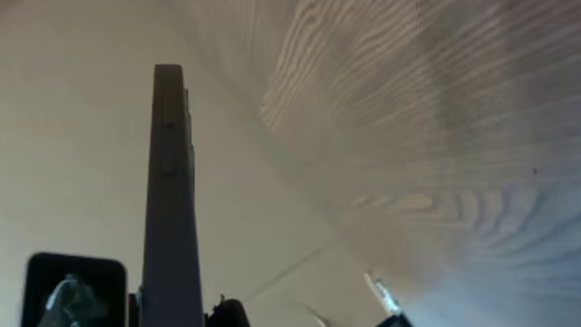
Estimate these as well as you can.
the point at (560, 284) camera distance: 0.32 m
range to the point at (527, 131): 0.25 m
depth reading for the point at (395, 230): 0.55 m
true distance the point at (121, 246) to the point at (321, 284): 0.32 m
distance camera to the point at (321, 284): 0.85 m
3D dist the point at (395, 230) to the point at (527, 131): 0.31 m
the point at (479, 185) camera depth: 0.33 m
farther one between the point at (406, 61) and the point at (121, 246): the point at (121, 246)
